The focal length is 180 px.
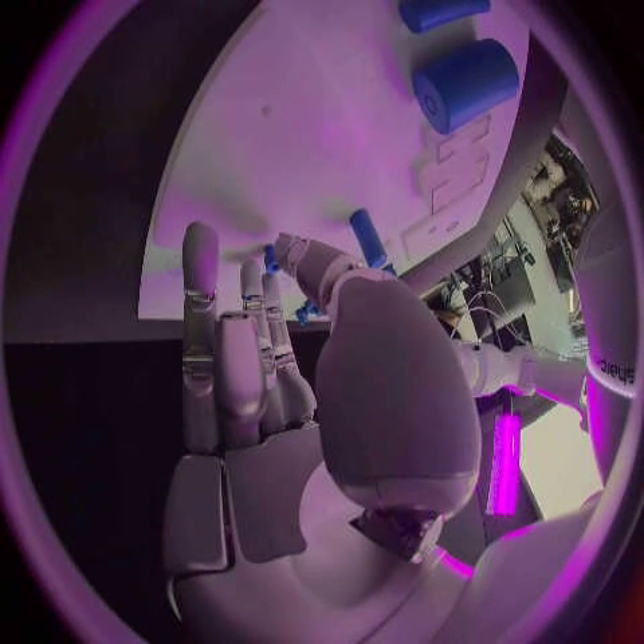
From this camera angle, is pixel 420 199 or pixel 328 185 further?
pixel 420 199

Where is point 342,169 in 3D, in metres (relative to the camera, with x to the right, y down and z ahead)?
(0.017, -0.080, 0.102)

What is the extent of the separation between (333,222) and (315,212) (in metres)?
0.021

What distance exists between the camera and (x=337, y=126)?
0.250 ft

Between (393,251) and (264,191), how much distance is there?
19.8 cm

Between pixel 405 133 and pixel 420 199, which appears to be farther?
pixel 420 199

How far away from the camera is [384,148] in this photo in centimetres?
9.5

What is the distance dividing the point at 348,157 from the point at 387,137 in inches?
1.14

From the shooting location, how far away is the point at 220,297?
0.176m

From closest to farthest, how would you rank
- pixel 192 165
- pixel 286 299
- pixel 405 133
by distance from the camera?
1. pixel 192 165
2. pixel 405 133
3. pixel 286 299

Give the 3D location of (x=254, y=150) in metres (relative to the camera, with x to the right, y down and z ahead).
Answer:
(-0.031, -0.068, 0.071)

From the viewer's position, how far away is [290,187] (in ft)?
0.325

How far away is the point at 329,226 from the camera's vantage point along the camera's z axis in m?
0.145

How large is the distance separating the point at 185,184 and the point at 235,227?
0.138 feet

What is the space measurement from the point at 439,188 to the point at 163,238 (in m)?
0.209

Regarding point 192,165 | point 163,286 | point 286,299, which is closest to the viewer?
point 192,165

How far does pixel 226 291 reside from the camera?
0.171 m

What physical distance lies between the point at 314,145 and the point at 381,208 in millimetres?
92

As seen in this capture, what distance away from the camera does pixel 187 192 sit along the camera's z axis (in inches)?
2.79

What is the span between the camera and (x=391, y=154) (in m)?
0.101

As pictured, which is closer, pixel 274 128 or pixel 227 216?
pixel 274 128

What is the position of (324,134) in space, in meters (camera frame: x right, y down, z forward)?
(0.004, -0.081, 0.078)

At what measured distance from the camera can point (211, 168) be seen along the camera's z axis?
0.068m
